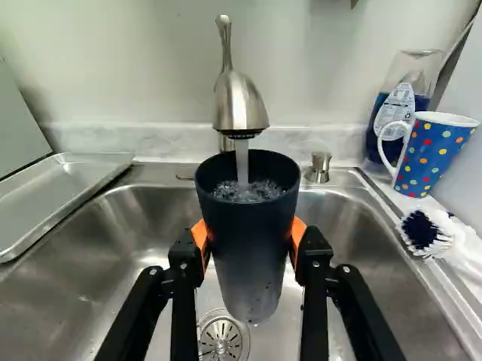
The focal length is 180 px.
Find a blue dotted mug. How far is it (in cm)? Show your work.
Location: (434, 154)
Edge pixels: (392, 122), (449, 164)
Size in pixels = √((449 − 392)² + (164 − 122)²) = 71 px
True size ≈ 11.6 cm
Distance from the camera = focal length × true size / size in pixels = 180 × 11.6 / 71 = 29.4 cm
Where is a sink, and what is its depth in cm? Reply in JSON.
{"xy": [136, 247], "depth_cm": 44.1}
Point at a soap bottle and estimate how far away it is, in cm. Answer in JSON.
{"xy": [403, 93], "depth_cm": 33.3}
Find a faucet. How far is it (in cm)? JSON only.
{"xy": [239, 104], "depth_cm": 15.2}
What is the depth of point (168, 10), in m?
0.34
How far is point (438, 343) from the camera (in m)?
0.17
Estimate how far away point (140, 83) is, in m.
0.42
